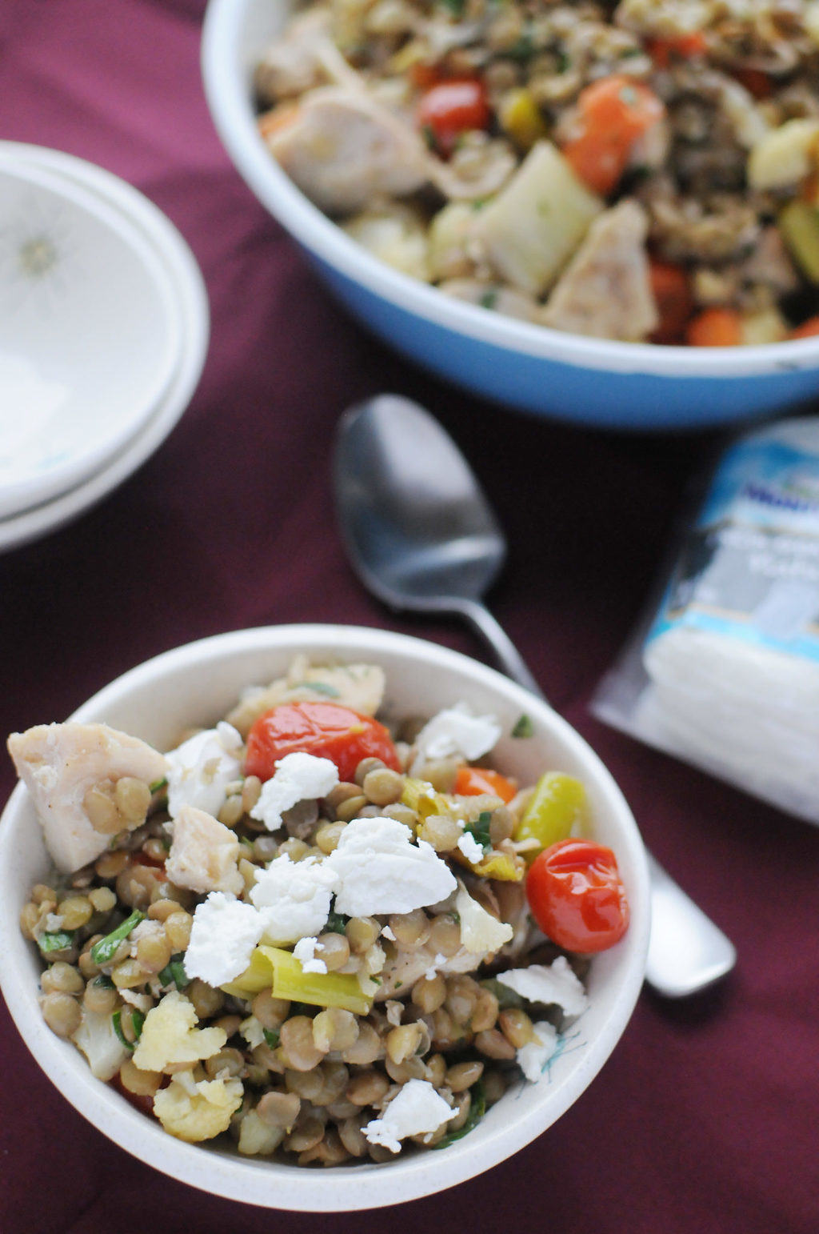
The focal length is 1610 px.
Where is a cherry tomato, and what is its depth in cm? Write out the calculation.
Location: (317, 738)
Edge pixels: (248, 737), (391, 738)
Size in pixels = sqrt((391 - 248)^2 + (738 - 737)^2) = 143 px
True size: about 2.8 cm
Depth = focal length * true size / size in pixels = 1610 * 2.8 / 143 = 31.5 cm
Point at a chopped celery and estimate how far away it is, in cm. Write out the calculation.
Location: (297, 983)
Edge pixels: (245, 970), (371, 999)
Size in pixels = sqrt((371 - 245)^2 + (999 - 970)^2) = 129 px
True size: about 2.3 cm
Depth = focal length * true size / size in pixels = 1610 * 2.3 / 129 = 28.7 cm
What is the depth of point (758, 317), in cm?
39.2
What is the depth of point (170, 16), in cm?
45.4
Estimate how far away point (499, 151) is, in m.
0.392
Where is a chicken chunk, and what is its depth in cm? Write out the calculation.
Location: (347, 150)
Edge pixels: (261, 126), (427, 173)
Size in pixels = sqrt((427 - 261)^2 + (173 - 126)^2) = 173 px
True size: about 4.1 cm
Depth = focal length * true size / size in pixels = 1610 * 4.1 / 173 = 38.2 cm
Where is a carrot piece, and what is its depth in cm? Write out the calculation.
Location: (609, 129)
Edge pixels: (585, 182), (632, 79)
Size in pixels = sqrt((632 - 585)^2 + (182 - 79)^2) = 113 px
True size: about 2.7 cm
Depth = focal length * true size / size in pixels = 1610 * 2.7 / 113 = 38.5 cm
